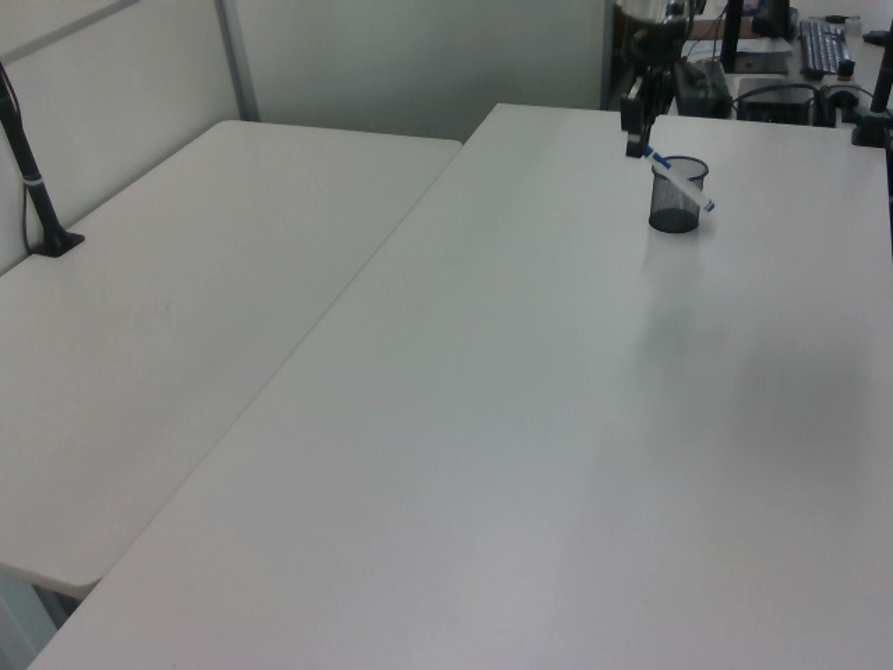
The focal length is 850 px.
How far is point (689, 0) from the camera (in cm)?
101.6
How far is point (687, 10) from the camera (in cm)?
102.1
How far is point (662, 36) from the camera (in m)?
1.03
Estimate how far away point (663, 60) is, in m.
1.05
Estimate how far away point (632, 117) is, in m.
1.08
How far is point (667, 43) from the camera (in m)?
1.04
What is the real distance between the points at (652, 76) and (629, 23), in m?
0.07
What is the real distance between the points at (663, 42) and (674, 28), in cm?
2.2
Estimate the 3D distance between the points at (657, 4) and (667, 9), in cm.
1.3
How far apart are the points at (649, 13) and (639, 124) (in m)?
0.14
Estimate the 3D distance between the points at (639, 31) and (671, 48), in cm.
4.5
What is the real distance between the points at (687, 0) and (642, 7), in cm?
5.3
